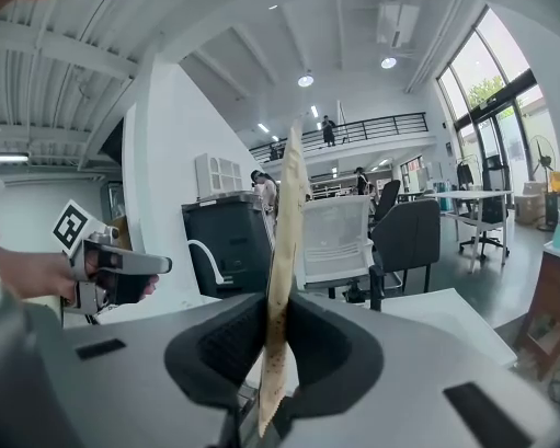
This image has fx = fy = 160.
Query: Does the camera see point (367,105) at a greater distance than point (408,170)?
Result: no
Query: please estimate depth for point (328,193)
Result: Somewhere near 18.7 ft.
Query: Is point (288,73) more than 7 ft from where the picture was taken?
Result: yes
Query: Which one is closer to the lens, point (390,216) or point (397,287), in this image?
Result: The closer one is point (390,216).
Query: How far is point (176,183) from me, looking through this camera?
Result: Depth: 3.4 ft.
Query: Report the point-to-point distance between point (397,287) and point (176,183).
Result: I get 6.6 ft.
